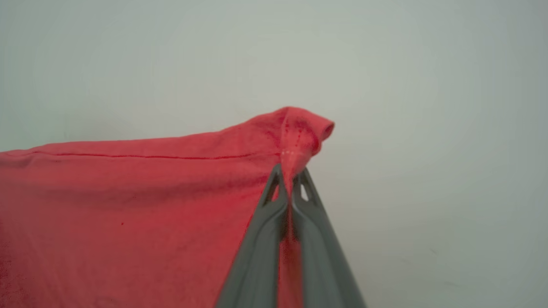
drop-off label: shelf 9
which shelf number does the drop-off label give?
the label says shelf 9.
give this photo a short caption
gripper holding up a cloth
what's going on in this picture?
a dark gripper is pinching a piece of red fabric by its edge in front of a plain pale background.
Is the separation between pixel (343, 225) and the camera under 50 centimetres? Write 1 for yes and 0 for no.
1
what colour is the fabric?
red
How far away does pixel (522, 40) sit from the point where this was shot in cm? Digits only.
17.7
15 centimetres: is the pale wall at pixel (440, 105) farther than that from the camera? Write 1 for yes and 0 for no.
1
